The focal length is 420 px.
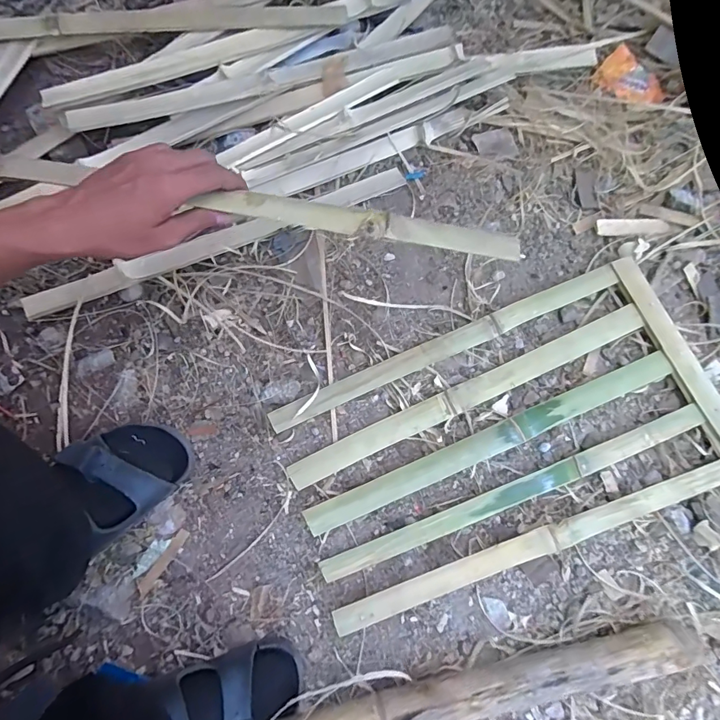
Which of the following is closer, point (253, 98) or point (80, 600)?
point (80, 600)

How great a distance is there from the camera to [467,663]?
1.501 feet

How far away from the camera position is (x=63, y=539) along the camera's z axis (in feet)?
1.334

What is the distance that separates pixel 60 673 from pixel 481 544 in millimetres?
473

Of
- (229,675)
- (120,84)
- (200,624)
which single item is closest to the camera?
(229,675)

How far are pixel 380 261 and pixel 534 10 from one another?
0.469m

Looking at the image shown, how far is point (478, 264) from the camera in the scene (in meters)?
0.550

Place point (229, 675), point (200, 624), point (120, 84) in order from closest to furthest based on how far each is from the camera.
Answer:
point (229, 675)
point (200, 624)
point (120, 84)

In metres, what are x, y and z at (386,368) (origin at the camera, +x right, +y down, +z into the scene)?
(0.032, 0.010, 0.513)

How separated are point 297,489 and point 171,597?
18.2cm

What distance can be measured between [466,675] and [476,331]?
365 millimetres

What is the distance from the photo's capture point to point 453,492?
496 mm

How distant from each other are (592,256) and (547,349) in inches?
6.14

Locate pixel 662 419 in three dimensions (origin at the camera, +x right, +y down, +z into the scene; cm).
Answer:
(35.1, 6.9, 49.2)

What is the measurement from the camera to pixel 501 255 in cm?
35.7

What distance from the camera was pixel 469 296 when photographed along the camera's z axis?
1.781ft

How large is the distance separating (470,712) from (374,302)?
437 mm

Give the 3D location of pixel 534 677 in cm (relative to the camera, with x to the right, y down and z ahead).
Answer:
(17.1, 31.2, 41.6)

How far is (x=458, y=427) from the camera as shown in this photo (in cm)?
51.3

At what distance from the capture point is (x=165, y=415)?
1.675 feet

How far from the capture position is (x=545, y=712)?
0.450 m
